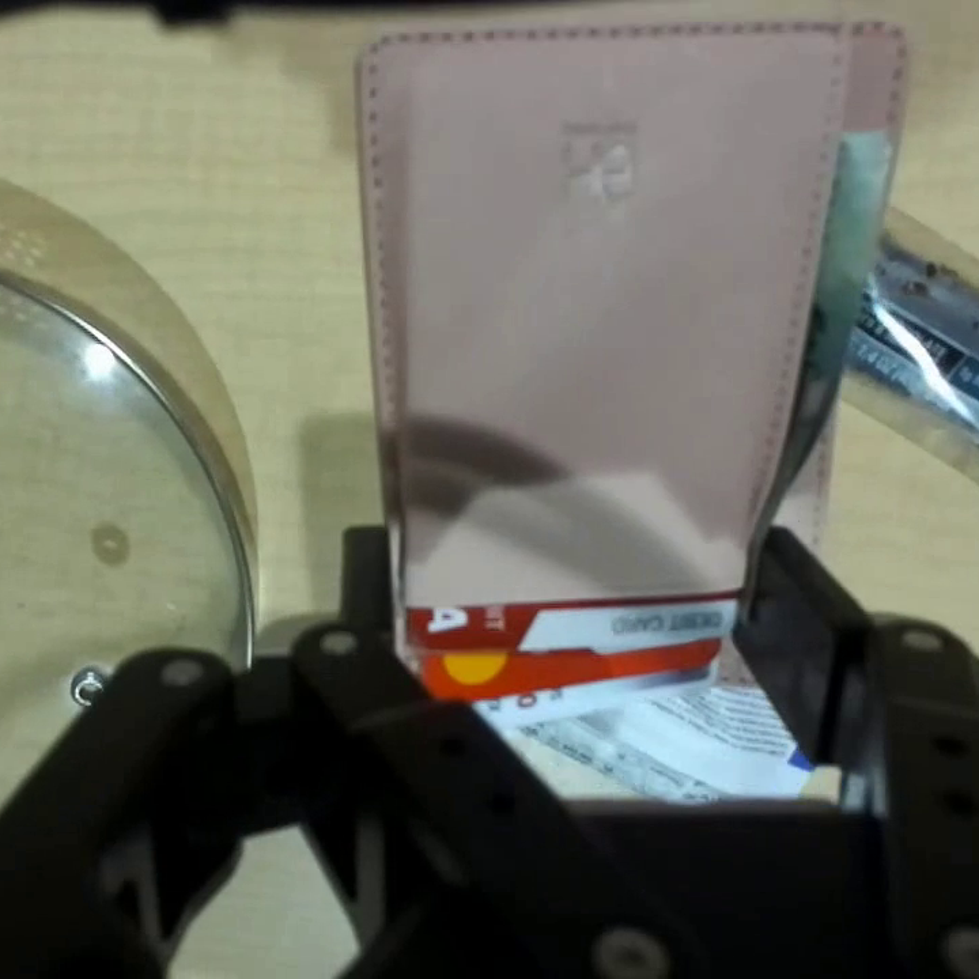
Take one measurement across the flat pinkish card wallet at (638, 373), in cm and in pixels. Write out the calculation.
True size: about 7.0 cm
Edges: (374, 382), (842, 367)
Size in the image = sqrt((842 - 374)^2 + (382 - 367)^2) = 468 px
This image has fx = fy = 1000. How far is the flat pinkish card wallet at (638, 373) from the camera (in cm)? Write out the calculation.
Depth = focal length * true size / size in the image = 1000 * 7.0 / 468 = 15.0 cm
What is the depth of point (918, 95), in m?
0.264
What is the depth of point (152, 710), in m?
0.107
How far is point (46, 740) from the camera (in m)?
0.322
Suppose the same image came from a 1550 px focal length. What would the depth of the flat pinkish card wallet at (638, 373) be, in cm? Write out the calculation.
Depth = focal length * true size / size in the image = 1550 * 7.0 / 468 = 23.2 cm
